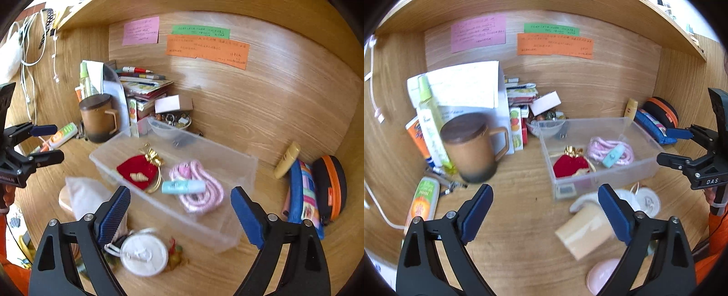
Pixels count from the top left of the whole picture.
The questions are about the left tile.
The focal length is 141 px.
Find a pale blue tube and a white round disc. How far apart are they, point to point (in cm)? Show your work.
Pale blue tube: pixel (182, 187), depth ≈ 22.1 cm
White round disc: pixel (143, 255), depth ≈ 14.1 cm
Difference across the image ≈ 9.1 cm
Depth difference = 22.1 - 14.1 = 8.0 cm
Total distance = √(difference across the image² + depth difference²) = √(9.1² + 8.0²) = 12.1 cm
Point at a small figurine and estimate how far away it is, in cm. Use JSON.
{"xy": [175, 255], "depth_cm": 15.7}
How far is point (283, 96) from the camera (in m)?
0.231
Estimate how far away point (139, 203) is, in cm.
20.9
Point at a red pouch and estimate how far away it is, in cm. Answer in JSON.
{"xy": [136, 171], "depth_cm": 26.0}
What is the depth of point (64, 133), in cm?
31.8
